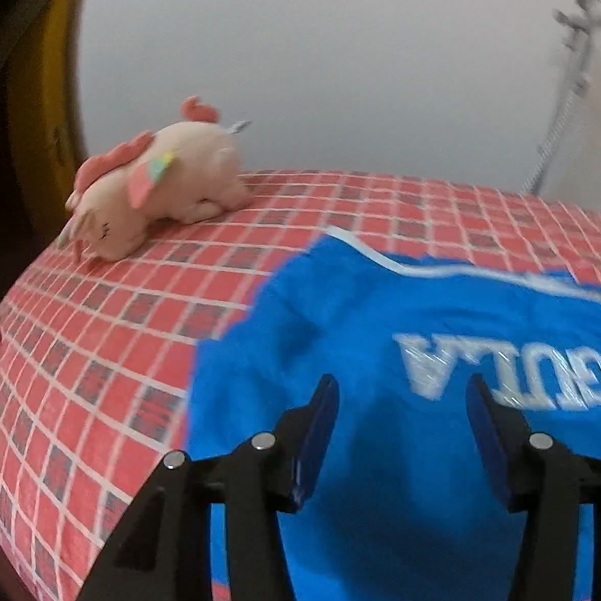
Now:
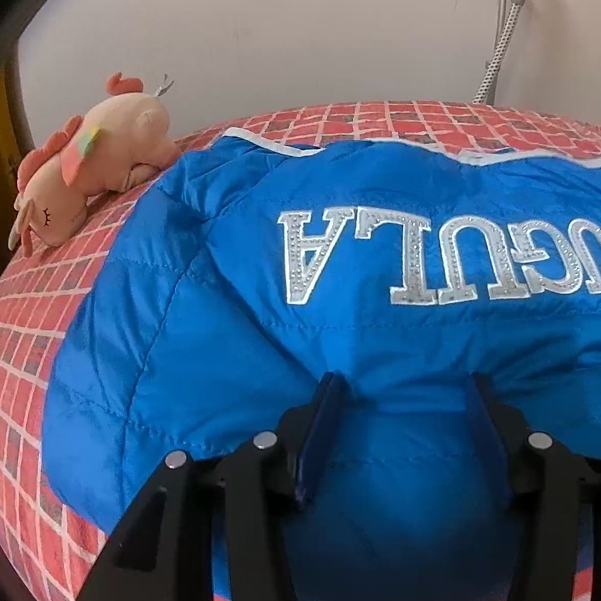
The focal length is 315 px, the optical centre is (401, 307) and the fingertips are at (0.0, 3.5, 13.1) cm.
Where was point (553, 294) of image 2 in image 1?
out of view
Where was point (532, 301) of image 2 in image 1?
[589, 413]
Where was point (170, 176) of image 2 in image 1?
[282, 277]
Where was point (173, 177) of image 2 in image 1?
[286, 280]
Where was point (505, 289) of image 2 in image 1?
[570, 404]
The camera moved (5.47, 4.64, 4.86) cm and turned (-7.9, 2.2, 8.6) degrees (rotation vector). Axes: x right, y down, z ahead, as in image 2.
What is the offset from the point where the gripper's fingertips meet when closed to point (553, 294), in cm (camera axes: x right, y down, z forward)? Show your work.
Same point in image 1: out of view, so can't triangulate
Depth ≈ 13.2 cm
Right of the camera ≈ 7.0 cm
Down from the camera ≈ -0.6 cm
From the fingertips = (right, down, depth) − fingertips = (7.0, -0.6, 13.2) − (0.0, 3.5, 13.1) = (7.0, -4.1, 0.1) cm
Would closing now pinch that exact spot? no
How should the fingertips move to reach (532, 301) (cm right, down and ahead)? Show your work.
Same point in image 1: (589, 413)
Lens distortion: too large to triangulate
Depth ≈ 13.0 cm
Right of the camera ≈ 5.8 cm
Down from the camera ≈ -0.3 cm
From the fingertips = (right, down, depth) − fingertips = (5.8, -0.3, 13.0) − (0.0, 3.5, 13.1) = (5.8, -3.8, -0.1) cm
Would closing now pinch that exact spot? no
